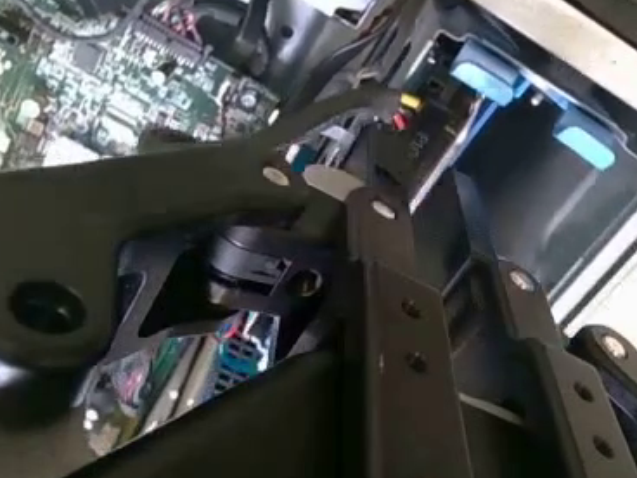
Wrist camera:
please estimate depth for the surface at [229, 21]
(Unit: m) 0.295 metres
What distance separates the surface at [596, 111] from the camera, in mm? 168 millimetres
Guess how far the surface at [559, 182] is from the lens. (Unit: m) 0.225 metres
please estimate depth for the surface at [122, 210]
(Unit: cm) 8.8 centimetres
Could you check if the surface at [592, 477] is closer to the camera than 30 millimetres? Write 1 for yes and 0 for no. 0
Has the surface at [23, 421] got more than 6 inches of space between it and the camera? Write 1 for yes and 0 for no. 0
